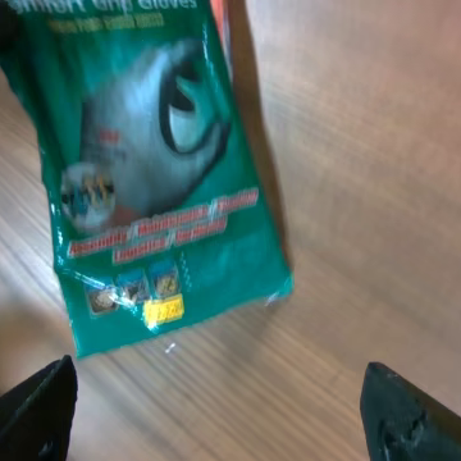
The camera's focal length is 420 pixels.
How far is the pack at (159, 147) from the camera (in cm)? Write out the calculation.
True span ≈ 11.9 cm
Edges: (43, 179), (241, 126)
Apparent span = √((241 − 43)² + (179 − 126)²) = 205 px
Depth = focal length × true span ÷ apparent span = 420 × 11.9 ÷ 205 = 24.4 cm
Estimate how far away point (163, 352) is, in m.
0.312
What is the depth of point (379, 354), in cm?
25.4
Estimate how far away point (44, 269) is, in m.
0.358
